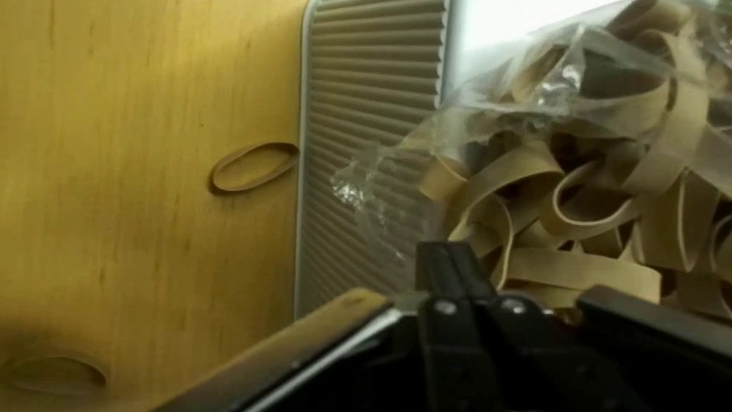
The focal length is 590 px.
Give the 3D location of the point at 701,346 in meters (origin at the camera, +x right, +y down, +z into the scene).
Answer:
(0.062, 0.026, 0.111)

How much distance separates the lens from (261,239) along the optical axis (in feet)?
1.22

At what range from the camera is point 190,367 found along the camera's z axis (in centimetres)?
36.9

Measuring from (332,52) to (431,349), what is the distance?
0.25 meters

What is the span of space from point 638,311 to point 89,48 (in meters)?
0.30

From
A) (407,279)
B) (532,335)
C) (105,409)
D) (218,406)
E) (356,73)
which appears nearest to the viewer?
(218,406)

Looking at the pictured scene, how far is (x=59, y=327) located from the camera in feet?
1.10

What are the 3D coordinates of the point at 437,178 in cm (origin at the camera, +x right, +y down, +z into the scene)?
(2.7, -1.0, 22.6)

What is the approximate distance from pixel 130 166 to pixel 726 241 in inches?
11.37

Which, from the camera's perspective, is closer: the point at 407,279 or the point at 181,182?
the point at 407,279

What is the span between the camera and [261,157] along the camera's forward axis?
36.1 centimetres

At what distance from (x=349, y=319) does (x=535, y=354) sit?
37 mm

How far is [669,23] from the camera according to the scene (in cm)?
20.5

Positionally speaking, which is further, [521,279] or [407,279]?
[407,279]

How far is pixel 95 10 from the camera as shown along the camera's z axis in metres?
0.31

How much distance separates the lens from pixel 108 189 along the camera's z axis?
13.07 inches

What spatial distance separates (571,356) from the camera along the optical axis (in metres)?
0.11

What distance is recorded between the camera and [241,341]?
380 mm

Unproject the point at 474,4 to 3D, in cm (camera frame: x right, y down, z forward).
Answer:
(3.9, -7.3, 21.8)

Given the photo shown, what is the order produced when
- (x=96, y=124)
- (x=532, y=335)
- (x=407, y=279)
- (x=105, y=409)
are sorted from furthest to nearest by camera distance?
1. (x=105, y=409)
2. (x=96, y=124)
3. (x=407, y=279)
4. (x=532, y=335)

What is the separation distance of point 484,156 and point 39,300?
0.26 m

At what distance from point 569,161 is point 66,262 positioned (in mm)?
274

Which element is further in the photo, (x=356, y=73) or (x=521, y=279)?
(x=356, y=73)
